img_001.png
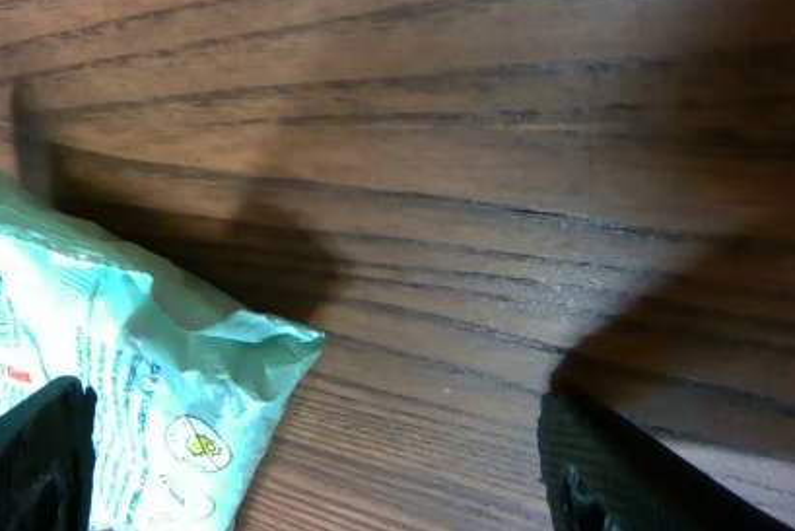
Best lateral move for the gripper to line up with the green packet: left.
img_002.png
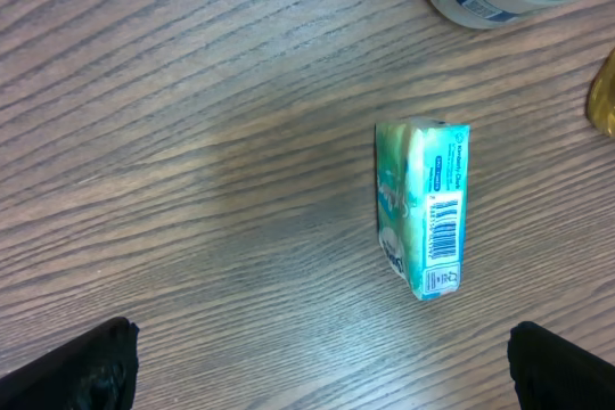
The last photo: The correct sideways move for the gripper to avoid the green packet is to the left.
